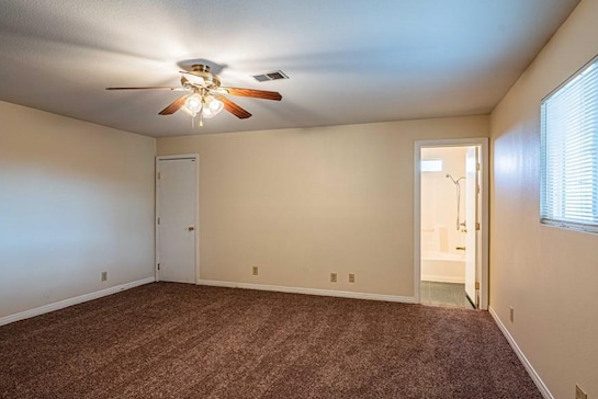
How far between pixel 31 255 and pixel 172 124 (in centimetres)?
222

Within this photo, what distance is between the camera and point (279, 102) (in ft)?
11.1

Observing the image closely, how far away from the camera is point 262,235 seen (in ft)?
15.6

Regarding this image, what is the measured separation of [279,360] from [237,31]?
2.43 meters

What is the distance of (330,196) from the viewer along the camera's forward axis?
14.5 ft

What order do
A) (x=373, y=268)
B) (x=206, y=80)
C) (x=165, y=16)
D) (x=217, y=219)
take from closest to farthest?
(x=165, y=16)
(x=206, y=80)
(x=373, y=268)
(x=217, y=219)

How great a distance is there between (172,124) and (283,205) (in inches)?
73.5

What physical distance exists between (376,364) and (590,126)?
6.91 feet

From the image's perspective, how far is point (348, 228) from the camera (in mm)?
4327

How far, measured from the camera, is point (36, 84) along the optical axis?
2983mm

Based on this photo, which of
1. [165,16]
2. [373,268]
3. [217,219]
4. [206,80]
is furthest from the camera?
[217,219]

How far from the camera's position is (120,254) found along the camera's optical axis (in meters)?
4.75

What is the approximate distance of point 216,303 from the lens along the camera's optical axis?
13.5 feet

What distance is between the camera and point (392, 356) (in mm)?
2596

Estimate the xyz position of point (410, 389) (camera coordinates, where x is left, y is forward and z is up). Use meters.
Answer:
(-0.77, 2.12, -1.31)

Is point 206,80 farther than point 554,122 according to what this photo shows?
Yes

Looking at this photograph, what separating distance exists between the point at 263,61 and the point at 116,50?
998 mm

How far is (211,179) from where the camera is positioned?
5.07 meters

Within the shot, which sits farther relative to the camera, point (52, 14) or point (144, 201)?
point (144, 201)

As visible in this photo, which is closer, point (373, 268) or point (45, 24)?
point (45, 24)

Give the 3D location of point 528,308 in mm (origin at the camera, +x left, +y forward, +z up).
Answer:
(-1757, 2337, -837)

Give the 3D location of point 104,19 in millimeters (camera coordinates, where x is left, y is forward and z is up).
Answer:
(1107, 1905, 1030)

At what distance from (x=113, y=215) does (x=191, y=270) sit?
1.38 metres
